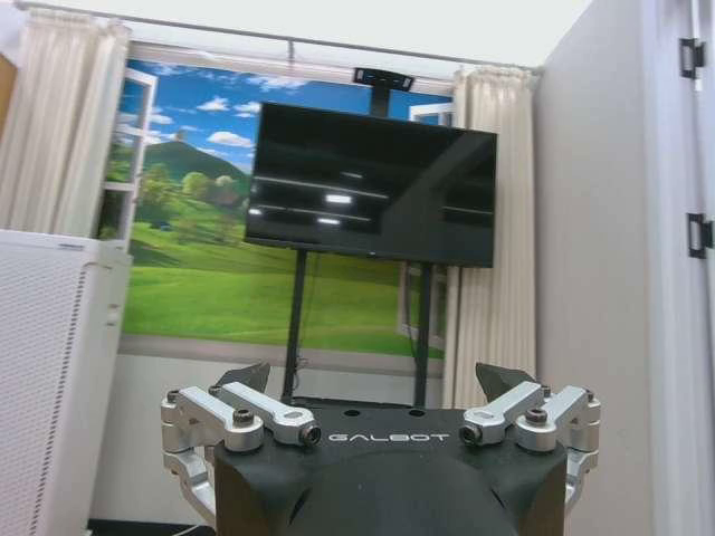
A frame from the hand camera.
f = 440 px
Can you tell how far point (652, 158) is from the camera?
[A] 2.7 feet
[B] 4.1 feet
B
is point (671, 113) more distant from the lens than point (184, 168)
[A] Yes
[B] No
B
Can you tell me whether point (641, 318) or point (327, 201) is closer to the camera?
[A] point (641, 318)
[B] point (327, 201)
A
